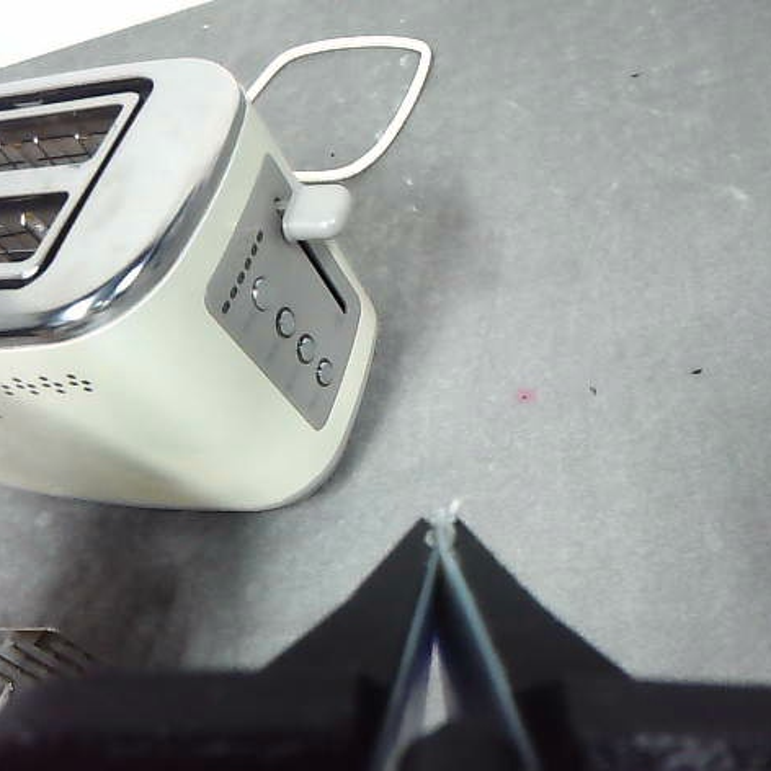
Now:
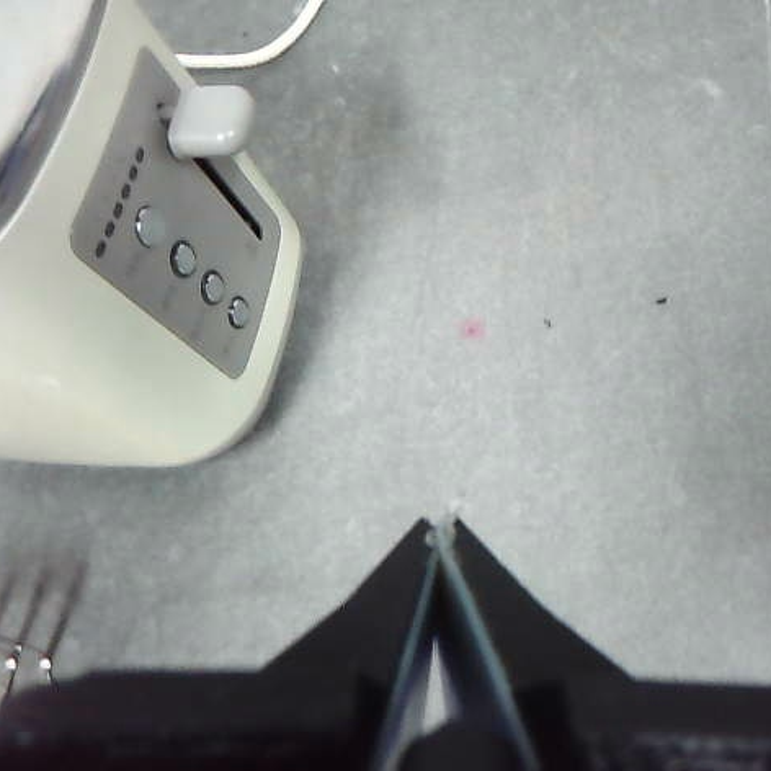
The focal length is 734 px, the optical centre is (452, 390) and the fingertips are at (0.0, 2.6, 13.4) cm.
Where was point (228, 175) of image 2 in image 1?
[322, 258]
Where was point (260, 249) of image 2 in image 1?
[344, 321]
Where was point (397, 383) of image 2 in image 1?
[457, 441]
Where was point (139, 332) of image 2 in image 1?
[247, 381]
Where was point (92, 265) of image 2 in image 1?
[218, 320]
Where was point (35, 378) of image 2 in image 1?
[160, 415]
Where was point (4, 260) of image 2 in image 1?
[153, 311]
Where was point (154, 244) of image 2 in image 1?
[265, 308]
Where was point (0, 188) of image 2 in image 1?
[155, 258]
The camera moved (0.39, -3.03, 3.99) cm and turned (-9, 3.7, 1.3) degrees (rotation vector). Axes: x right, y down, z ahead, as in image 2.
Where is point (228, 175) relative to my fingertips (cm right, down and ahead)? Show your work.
Same point in image 1: (322, 258)
Lens distortion: small
With the camera's turn undone = (322, 258) rotated by (9, -3.7, -1.3) degrees = (261, 135)
Parallax in y = 135 − 175 = -40 px
Pixels from centre = 135 − 390 = -255 px
Depth = (focal length × move down − pixels from centre × move ahead) / parallax = (734 × (-3.03) − (-255) × 3.99) / (-40) = (-2224.02 − (-1017.45)) / (-40) = -1206.57 / (-40) = 30.2 cm
Right of the camera = (x − centre x) × depth / focal length = (228 − 452) × 30.2 / 734 = -9.2 cm
Down from the camera = (y − centre y) × depth / focal length = (175 − 390) × 30.2 / 734 = -8.8 cm
Offset = (right, down, depth) − fingertips = (-9.2, -8.8, 30.2) − (0.0, 2.6, 13.4) = (-9.2, -11.4, 16.8) cm
Would the fingertips close on that exact spot? no
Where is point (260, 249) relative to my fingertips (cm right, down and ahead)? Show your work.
Same point in image 1: (344, 321)
Lens distortion: small
With the camera's turn undone = (344, 321) rotated by (9, -3.7, -1.3) degrees = (288, 204)
Parallax in y = 204 − 249 = -45 px
Pixels from centre = 204 − 390 = -186 px
Depth = (focal length × move down − pixels from centre × move ahead) / parallax = (734 × (-3.03) − (-186) × 3.99) / (-45) = (-2224.02 − (-742.14)) / (-45) = -1481.88 / (-45) = 32.9 cm
Right of the camera = (x − centre x) × depth / focal length = (260 − 452) × 32.9 / 734 = -8.6 cm
Down from the camera = (y − centre y) × depth / focal length = (249 − 390) × 32.9 / 734 = -6.3 cm
Offset = (right, down, depth) − fingertips = (-8.6, -6.3, 32.9) − (0.0, 2.6, 13.4) = (-8.6, -8.9, 19.5) cm
Would the fingertips close on that exact spot? no
